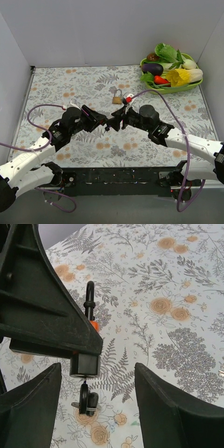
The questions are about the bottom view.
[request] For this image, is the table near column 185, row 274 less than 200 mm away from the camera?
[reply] Nope
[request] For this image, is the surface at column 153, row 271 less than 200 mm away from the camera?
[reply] Nope
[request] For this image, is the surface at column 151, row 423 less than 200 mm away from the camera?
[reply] Yep
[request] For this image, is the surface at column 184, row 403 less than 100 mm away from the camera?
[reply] Yep
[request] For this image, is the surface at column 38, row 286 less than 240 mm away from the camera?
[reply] Yep
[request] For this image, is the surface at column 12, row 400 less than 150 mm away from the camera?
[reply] Yep
